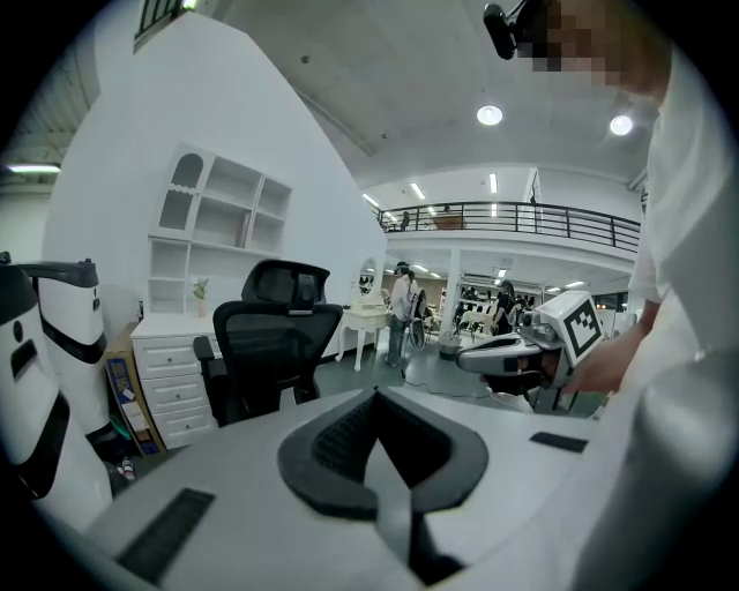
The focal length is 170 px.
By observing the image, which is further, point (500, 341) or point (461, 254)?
point (461, 254)

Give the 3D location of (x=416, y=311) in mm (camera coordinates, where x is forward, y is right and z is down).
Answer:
(2584, 676, 237)

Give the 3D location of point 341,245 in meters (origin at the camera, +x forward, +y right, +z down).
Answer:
(2.164, -0.387, -0.643)

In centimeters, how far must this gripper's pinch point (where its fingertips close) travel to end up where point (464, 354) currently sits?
17.5

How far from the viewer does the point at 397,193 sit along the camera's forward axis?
705.6 centimetres

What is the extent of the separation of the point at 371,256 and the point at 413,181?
5501 mm

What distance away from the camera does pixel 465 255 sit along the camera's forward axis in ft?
14.192

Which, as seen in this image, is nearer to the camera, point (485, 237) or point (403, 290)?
point (403, 290)

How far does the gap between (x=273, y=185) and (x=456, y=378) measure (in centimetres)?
319.1

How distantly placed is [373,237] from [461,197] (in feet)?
19.029

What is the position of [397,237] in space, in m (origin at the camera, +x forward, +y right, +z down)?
(4.993, 0.778, -1.731)

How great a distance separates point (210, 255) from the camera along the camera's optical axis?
1043 mm

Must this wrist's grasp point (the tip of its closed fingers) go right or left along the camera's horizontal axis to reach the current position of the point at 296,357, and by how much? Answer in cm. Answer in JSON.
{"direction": "left", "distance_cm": 33.4}

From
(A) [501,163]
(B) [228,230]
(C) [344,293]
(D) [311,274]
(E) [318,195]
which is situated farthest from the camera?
(A) [501,163]

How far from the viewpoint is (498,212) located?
3.650 m

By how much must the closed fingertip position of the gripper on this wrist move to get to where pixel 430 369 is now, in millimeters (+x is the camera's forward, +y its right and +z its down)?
(2394, 897, 1101)

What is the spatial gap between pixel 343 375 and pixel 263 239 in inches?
69.31

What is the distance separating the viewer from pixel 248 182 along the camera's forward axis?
3.667ft

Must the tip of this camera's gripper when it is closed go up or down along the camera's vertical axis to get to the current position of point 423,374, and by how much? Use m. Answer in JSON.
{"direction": "down", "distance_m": 1.093}

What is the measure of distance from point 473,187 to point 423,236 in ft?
11.975

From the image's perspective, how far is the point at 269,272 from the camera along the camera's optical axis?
0.548m

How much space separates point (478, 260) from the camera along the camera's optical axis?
448.1 centimetres

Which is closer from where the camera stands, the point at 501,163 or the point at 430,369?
the point at 430,369

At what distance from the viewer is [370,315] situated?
7.468 feet

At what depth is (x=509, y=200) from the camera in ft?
17.115

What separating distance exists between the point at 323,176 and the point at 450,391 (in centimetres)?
299.1

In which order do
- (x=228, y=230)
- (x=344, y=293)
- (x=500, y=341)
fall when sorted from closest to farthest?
(x=500, y=341), (x=228, y=230), (x=344, y=293)
